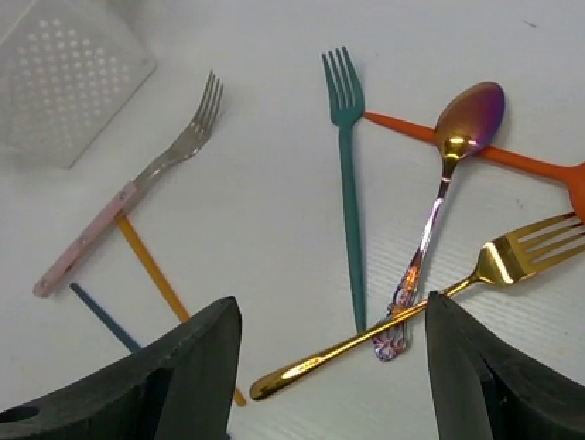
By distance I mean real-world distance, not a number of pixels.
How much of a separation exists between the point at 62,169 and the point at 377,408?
1.105 feet

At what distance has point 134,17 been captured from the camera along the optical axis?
495 millimetres

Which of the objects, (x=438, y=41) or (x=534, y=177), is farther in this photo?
(x=438, y=41)

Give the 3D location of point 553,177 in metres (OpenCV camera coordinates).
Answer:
(0.130, -0.021, 0.267)

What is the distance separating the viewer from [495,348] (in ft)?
0.32

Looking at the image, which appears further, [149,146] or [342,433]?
[149,146]

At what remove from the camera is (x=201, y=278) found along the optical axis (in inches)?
14.70

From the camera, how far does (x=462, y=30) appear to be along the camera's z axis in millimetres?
323

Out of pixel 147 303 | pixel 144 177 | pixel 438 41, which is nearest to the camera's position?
pixel 438 41

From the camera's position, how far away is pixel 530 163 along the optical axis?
0.27 metres

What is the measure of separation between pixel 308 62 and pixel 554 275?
0.21m

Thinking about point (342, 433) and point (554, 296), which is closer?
point (554, 296)

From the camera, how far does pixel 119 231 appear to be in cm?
42.7

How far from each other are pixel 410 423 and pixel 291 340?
84 millimetres

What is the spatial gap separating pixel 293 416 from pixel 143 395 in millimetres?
241

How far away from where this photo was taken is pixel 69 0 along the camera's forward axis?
394mm

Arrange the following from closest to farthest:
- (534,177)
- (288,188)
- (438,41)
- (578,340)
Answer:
(578,340) < (534,177) < (438,41) < (288,188)

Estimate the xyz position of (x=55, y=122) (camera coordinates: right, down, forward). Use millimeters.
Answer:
(-179, -74, 447)

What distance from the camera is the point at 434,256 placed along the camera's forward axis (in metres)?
0.29

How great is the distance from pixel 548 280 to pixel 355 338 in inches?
4.10

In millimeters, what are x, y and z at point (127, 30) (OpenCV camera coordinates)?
(-127, -147, 453)

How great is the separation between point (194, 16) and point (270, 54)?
0.09m

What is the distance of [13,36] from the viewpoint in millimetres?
386
